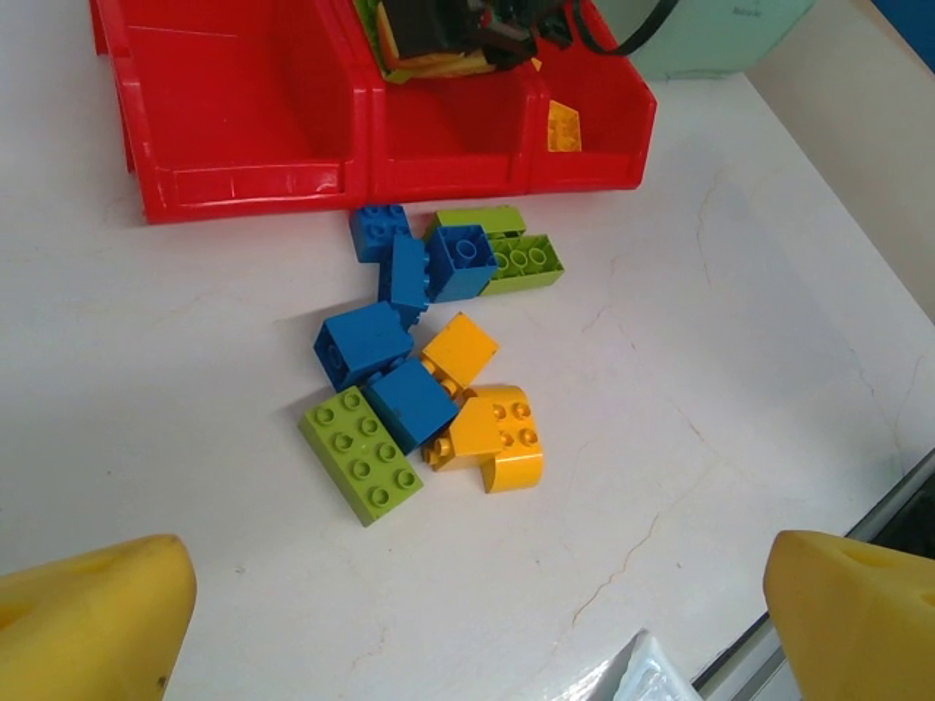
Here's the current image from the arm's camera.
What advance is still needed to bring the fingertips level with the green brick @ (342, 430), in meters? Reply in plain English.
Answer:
Moving straight along its axis, the tool tip reaches the level of the green brick @ (342, 430) after 0.17 meters.
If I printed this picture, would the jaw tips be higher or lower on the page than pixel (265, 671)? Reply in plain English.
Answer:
In the picture, the jaw tips appear higher than pixel (265, 671).
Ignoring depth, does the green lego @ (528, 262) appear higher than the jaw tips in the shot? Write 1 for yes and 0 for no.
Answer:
1.
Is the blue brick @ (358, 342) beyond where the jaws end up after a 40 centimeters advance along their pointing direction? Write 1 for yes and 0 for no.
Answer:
0
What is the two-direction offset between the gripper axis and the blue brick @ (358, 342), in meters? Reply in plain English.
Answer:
To center the blue brick @ (358, 342) on the tool axis, the gripper moves 0.06 meters left and 0.05 meters down.
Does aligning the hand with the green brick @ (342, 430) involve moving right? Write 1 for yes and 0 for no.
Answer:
0
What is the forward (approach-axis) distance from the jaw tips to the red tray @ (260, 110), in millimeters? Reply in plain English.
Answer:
Along where the gripper points, the separation between its tips and the red tray @ (260, 110) is 334 millimeters.
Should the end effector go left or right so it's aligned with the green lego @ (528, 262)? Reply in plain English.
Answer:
With respect to the fingers, the green lego @ (528, 262) is located on the right.
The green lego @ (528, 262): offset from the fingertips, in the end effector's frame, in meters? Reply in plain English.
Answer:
In the end effector's own frame, reaching the green lego @ (528, 262) takes a move of 0.04 meters right, 0.04 meters down and 0.30 meters forward.
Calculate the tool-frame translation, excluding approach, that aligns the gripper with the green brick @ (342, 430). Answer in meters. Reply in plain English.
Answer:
The in-plane displacement from the gripper axis to the green brick @ (342, 430) amounts to 0.06 meters left and 0.09 meters down.
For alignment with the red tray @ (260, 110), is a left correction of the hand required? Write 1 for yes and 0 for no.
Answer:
1
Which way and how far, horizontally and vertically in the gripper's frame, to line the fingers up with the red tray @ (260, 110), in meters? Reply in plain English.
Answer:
The sideways and vertical offset from the gripper's axis to the red tray @ (260, 110) is 0.14 meters left and 0.05 meters up.
